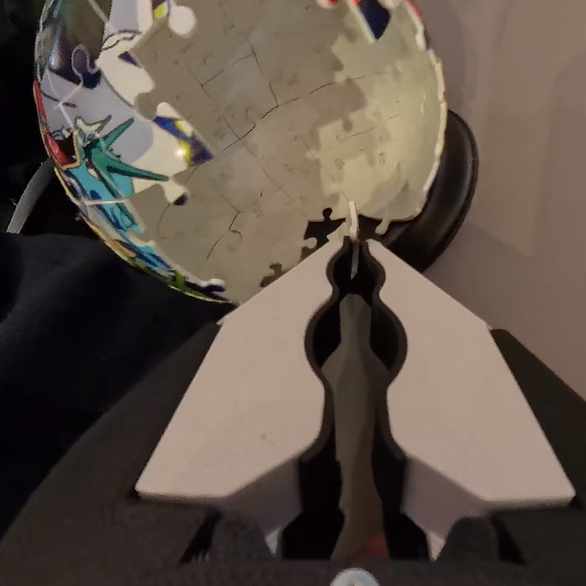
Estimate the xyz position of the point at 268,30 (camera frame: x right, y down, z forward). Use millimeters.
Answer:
(-4, -62, 108)

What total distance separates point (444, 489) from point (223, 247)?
0.288 ft

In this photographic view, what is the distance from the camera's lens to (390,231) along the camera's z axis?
0.478ft

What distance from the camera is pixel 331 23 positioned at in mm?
110

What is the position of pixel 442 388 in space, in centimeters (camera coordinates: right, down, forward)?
(2.8, 1.7, 7.8)

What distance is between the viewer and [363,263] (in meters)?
0.122

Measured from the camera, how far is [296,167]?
0.122 m

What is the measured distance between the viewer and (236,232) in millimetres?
128

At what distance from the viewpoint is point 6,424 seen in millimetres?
207

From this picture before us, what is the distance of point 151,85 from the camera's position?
10.9 cm

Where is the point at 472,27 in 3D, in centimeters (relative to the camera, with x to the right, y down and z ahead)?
(8.3, -12.0, 19.3)

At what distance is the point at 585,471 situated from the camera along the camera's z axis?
0.062m

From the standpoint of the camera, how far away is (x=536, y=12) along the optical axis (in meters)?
0.167
